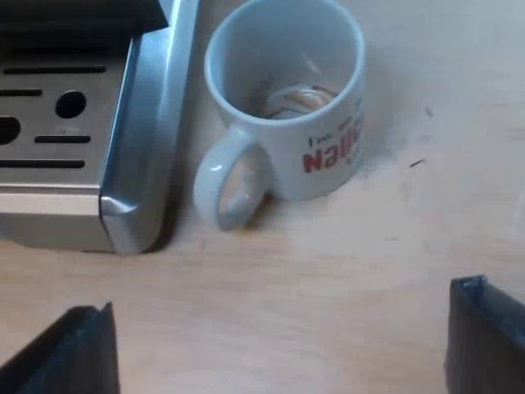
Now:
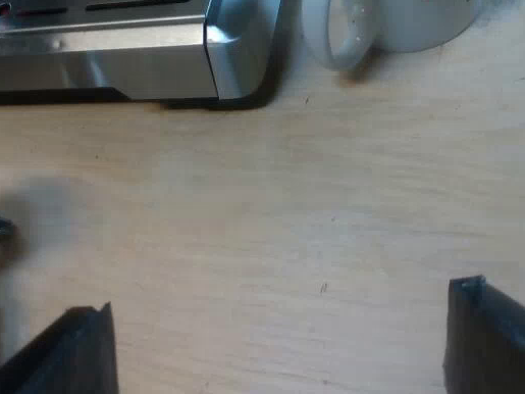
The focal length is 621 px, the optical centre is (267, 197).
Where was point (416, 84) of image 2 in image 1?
[302, 236]
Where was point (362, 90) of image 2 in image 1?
[254, 238]
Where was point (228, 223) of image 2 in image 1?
[129, 380]
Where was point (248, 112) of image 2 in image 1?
[146, 256]
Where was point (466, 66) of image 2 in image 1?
[347, 221]
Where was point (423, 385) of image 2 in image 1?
out of view
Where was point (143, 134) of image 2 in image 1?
[41, 275]
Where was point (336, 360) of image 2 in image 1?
out of view
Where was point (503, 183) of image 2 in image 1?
[375, 348]
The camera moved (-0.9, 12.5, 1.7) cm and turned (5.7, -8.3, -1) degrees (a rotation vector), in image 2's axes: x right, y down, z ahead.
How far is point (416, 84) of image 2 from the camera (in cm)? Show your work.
Same point in image 1: (302, 236)
Lens distortion: small
Corrected for the turn = (302, 236) rotated by (-5.7, 8.3, 1) degrees = (393, 302)
Parallax in y = 302 − 84 = 218 px
Pixels from centre = 302 − 197 = 105 px
Depth = (focal length × move down − pixels from centre × move ahead) ÷ parallax = (621 × 12.5 − 105 × 1.7) ÷ 218 = (7762.5 − 178.5) ÷ 218 = 7584 ÷ 218 = 34.8 cm
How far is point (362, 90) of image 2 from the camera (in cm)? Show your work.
Same point in image 1: (254, 238)
Lens distortion: small
Corrected for the turn = (254, 238) rotated by (-5.7, 8.3, 1) degrees = (344, 302)
Parallax in y = 302 − 90 = 212 px
Pixels from centre = 302 − 197 = 105 px
Depth = (focal length × move down − pixels from centre × move ahead) ÷ parallax = (621 × 12.5 − 105 × 1.7) ÷ 212 = (7762.5 − 178.5) ÷ 212 = 7584 ÷ 212 = 35.8 cm
